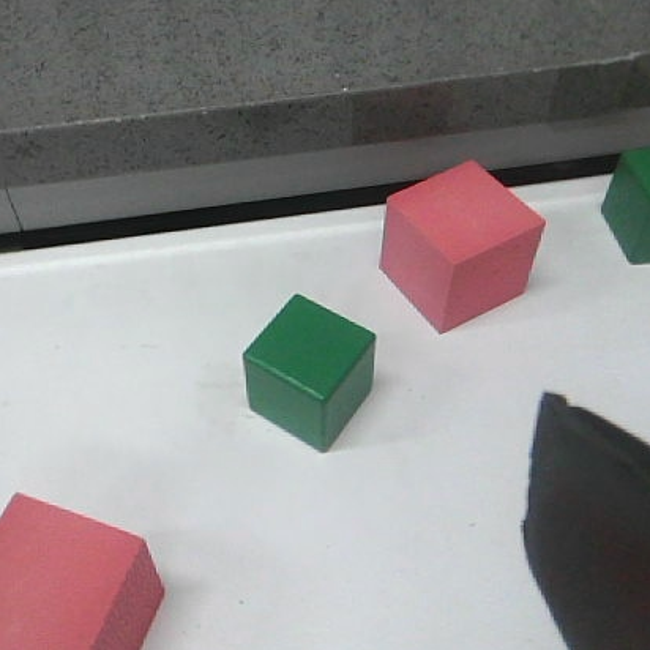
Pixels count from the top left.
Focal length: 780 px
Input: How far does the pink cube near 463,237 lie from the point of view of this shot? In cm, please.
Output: About 40.4 cm from the camera.
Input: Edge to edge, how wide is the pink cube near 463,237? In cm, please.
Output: Around 8.6 cm, I'd say.
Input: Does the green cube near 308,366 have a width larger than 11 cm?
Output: No.
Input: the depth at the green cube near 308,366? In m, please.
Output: The camera is 0.372 m from the green cube near 308,366.
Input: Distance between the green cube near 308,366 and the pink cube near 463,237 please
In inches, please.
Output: 4.3 in or so.
